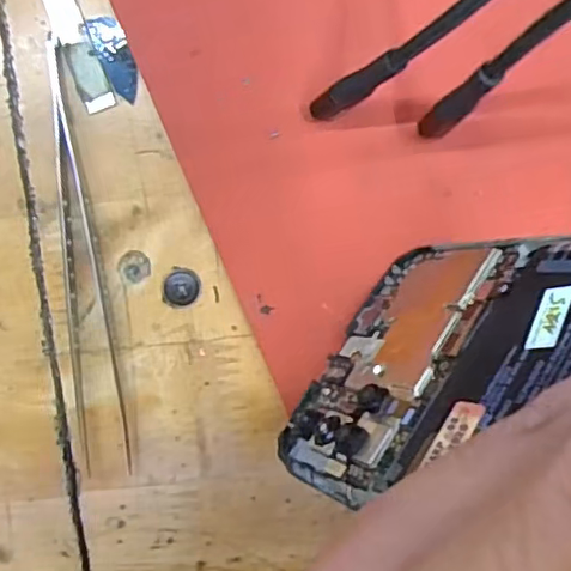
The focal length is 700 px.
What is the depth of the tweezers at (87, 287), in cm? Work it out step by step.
Opposite edges: (60, 42), (107, 476)
Actual size parallel to the image plane: about 13.3 cm
Size in pixels = sqrt((107 - 60)^2 + (476 - 42)^2) = 437 px
Depth = focal length * actual size / size in pixels = 700 * 13.3 / 437 = 21.3 cm
